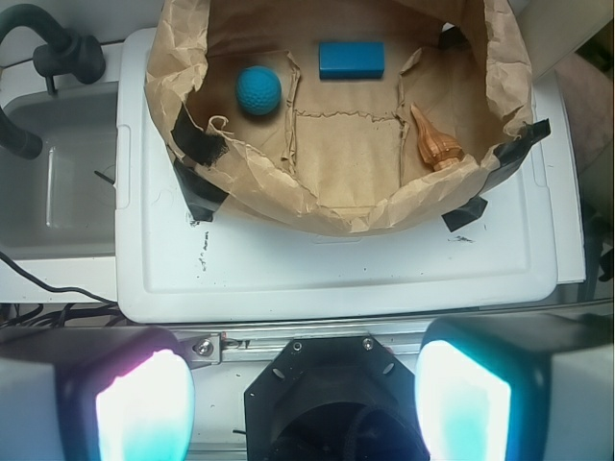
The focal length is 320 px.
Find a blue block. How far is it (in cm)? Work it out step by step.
Position in the image: (344, 60)
Edge pixels: (319, 60), (383, 60)
Apparent span = 383 − 319 = 64 px
True span ≈ 6.2 cm
Depth = focal length × true span ÷ apparent span = 320 × 6.2 ÷ 64 = 31.0 cm
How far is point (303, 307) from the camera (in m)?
0.289
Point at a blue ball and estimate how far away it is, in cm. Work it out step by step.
Position in the image: (259, 88)
Edge pixels: (258, 66), (258, 114)
Apparent span = 114 − 66 = 48 px
True span ≈ 4.4 cm
Depth = focal length × true span ÷ apparent span = 320 × 4.4 ÷ 48 = 29.3 cm
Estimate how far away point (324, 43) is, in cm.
29.9
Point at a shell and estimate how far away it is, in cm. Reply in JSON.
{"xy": [440, 151], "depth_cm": 27.0}
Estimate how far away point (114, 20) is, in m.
0.306
